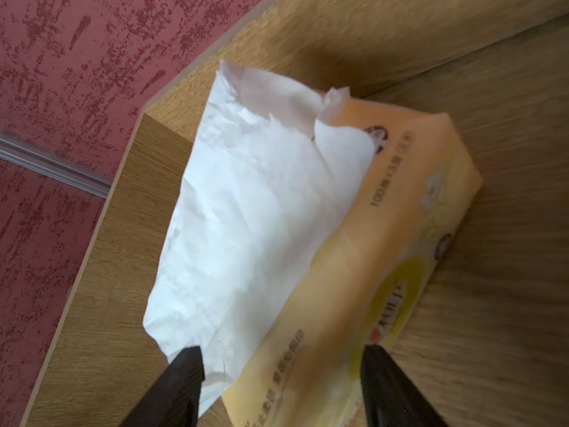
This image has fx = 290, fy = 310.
Q: How far am I from the orange-yellow pack, measured at the fingertips, in cm? Round it. Don't use digits.
A: One centimetre
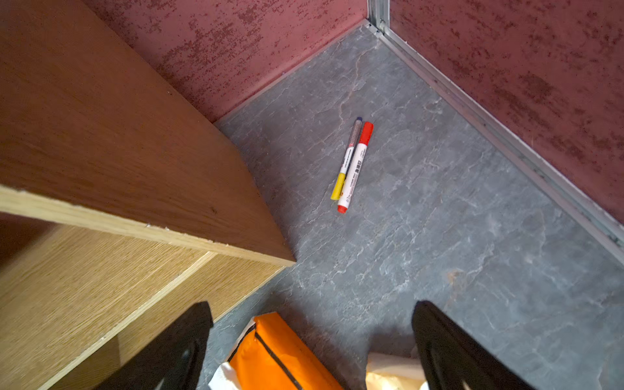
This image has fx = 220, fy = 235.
Q: How far am I from the orange-yellow pack, measured at the fingertips, in cm? Round it. Don't use digits.
A: Nineteen centimetres
